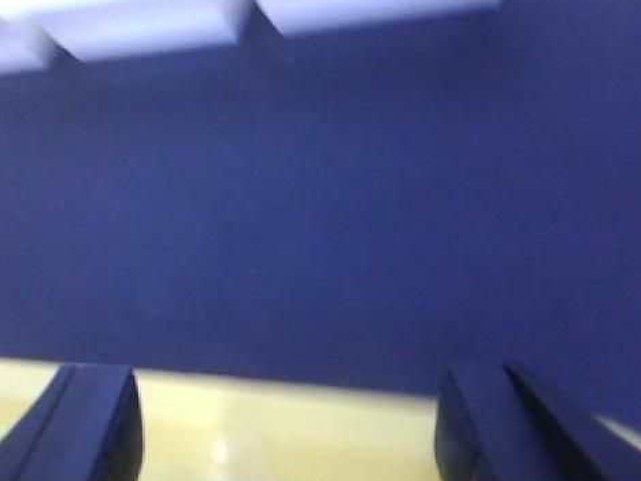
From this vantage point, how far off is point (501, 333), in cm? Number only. 24.8
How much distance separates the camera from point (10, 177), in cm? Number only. 41.9
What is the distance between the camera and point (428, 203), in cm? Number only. 29.4
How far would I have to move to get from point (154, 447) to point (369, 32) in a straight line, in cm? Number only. 25.2
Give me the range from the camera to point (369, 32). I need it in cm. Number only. 38.3
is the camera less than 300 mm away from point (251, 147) nope
